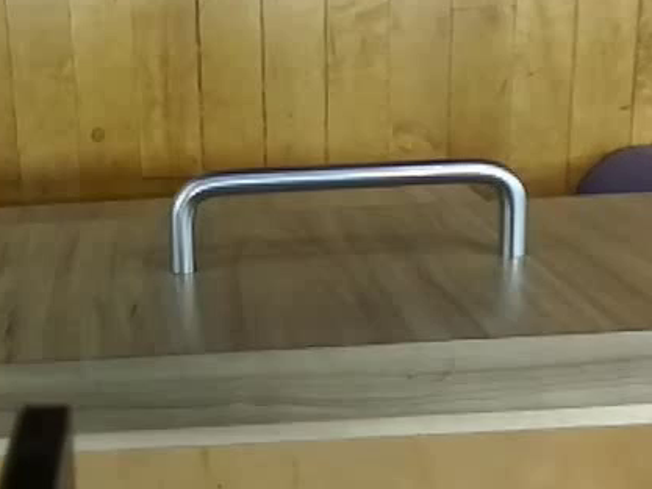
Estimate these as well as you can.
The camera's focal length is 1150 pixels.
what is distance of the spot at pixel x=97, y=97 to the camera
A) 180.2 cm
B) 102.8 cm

B

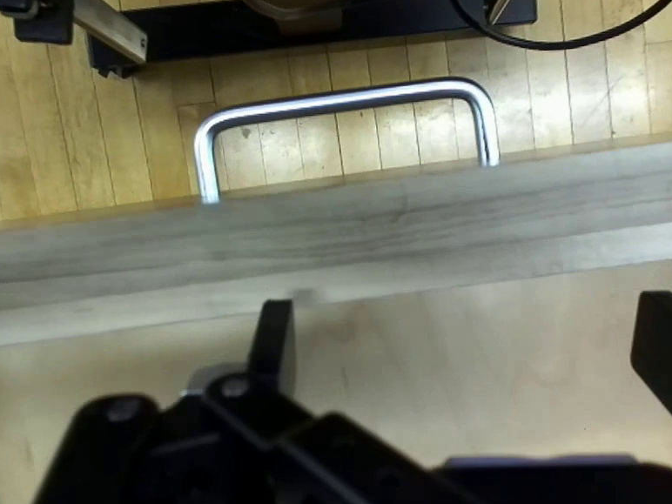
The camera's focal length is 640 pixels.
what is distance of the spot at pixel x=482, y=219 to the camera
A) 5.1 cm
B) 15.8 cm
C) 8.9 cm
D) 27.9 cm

B

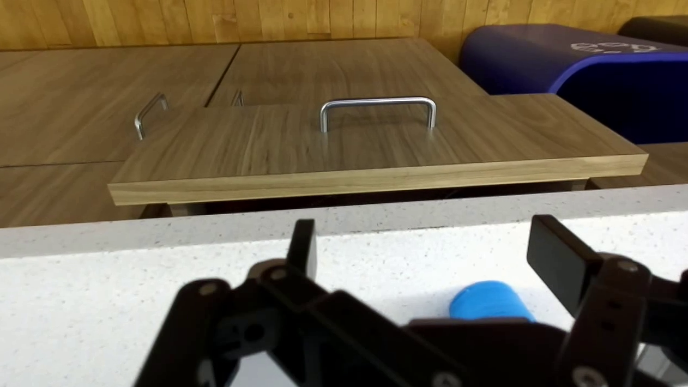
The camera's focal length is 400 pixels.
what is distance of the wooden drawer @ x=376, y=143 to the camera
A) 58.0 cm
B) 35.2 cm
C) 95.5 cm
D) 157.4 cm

B

